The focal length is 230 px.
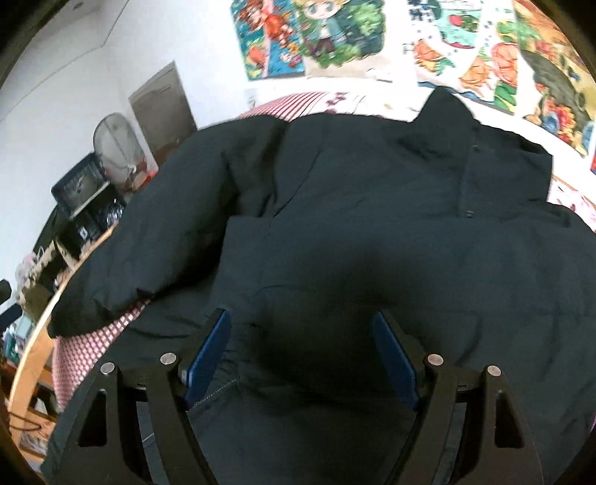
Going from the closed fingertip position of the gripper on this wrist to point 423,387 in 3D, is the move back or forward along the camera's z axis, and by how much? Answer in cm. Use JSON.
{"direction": "back", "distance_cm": 7.0}

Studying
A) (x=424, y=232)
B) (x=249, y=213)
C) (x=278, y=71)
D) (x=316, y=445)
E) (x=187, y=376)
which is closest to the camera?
(x=187, y=376)

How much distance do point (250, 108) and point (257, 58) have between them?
210 mm

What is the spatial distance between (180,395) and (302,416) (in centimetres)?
9.7

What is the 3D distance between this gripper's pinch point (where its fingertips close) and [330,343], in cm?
3.7

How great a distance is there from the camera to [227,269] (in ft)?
0.653

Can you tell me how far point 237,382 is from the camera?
0.460 feet

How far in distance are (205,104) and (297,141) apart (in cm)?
89.7

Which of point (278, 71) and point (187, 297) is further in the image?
point (278, 71)

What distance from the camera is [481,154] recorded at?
0.211m

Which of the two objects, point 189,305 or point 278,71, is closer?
point 189,305

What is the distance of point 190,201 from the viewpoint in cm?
18.0

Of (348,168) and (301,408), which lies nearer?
(301,408)

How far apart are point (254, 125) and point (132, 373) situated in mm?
271

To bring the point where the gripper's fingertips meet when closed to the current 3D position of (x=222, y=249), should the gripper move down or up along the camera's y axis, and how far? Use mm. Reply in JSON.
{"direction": "up", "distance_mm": 39}

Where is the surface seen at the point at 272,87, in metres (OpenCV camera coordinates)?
(-0.088, -0.544, 0.615)

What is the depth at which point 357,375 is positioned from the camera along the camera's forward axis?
0.134 meters

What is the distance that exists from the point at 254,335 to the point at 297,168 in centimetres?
18.5

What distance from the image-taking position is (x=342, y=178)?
240 mm

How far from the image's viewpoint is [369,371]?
0.440 feet

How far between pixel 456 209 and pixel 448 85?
395mm

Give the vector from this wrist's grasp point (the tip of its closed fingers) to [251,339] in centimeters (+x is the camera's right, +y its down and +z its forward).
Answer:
(-3.6, 2.7, 2.9)

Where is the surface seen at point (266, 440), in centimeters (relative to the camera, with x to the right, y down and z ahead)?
(-2.1, 11.8, 10.7)

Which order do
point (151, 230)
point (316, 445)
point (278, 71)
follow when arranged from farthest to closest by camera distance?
point (278, 71) → point (151, 230) → point (316, 445)

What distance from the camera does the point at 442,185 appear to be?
224 mm

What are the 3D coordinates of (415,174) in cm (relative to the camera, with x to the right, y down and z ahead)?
(13.6, -9.2, 23.3)

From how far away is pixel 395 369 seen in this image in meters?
0.077
